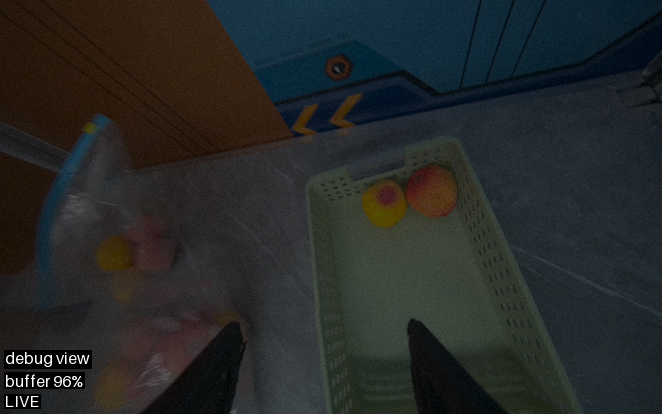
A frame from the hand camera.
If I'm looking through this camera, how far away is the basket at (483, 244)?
around 27.7 centimeters
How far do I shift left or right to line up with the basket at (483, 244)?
right 18.9 centimeters
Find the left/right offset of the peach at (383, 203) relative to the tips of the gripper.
right 8.1 centimeters
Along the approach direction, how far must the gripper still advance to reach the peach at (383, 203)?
around 22.4 centimeters
